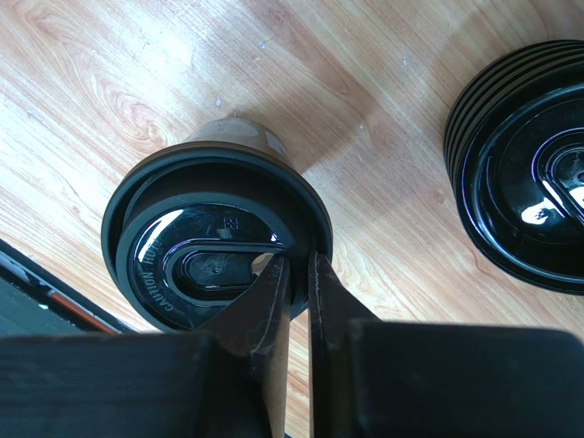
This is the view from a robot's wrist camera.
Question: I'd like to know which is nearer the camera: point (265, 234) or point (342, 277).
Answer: point (265, 234)

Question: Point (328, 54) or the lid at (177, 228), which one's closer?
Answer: the lid at (177, 228)

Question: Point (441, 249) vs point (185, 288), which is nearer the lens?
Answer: point (185, 288)

